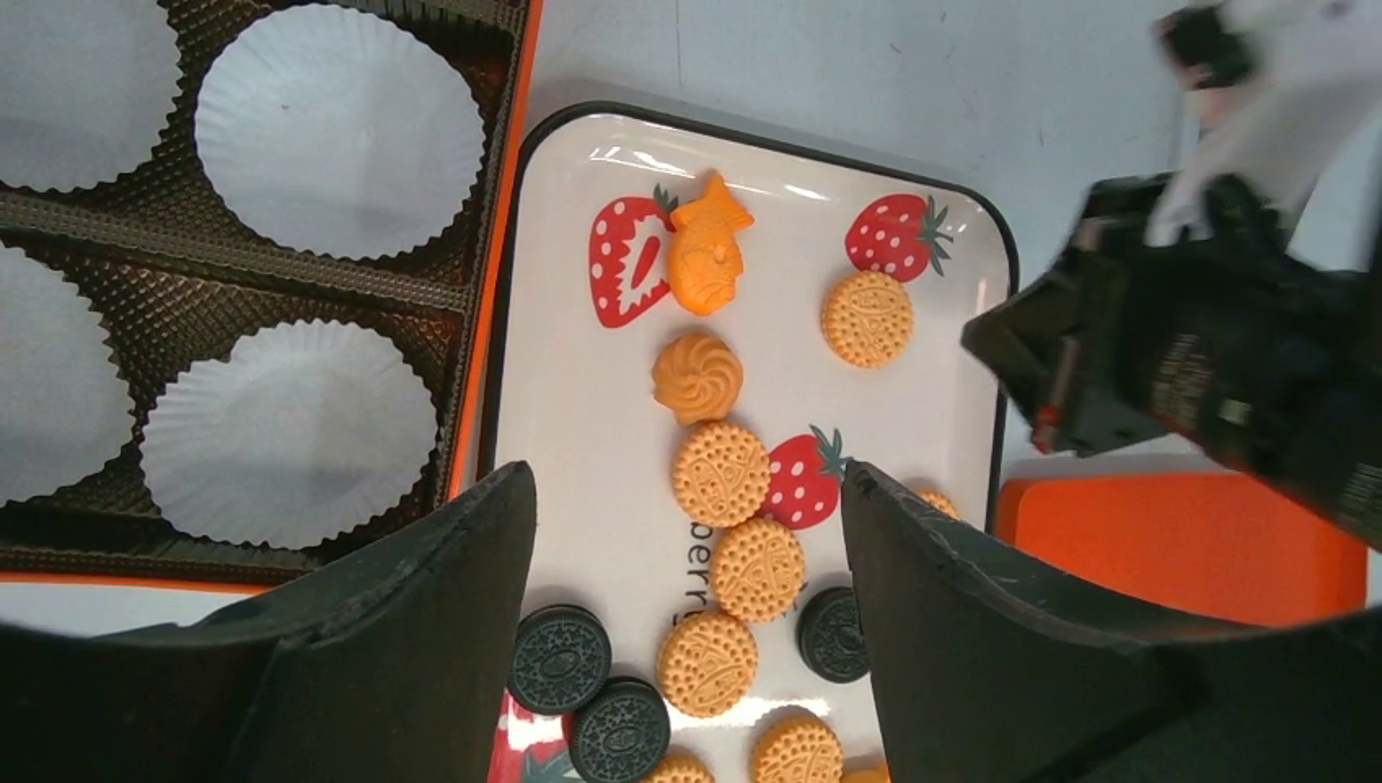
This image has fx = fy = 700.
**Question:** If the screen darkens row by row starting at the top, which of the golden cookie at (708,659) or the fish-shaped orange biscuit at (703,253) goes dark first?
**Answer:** The fish-shaped orange biscuit

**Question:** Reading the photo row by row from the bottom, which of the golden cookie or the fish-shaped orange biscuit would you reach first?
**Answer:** The golden cookie

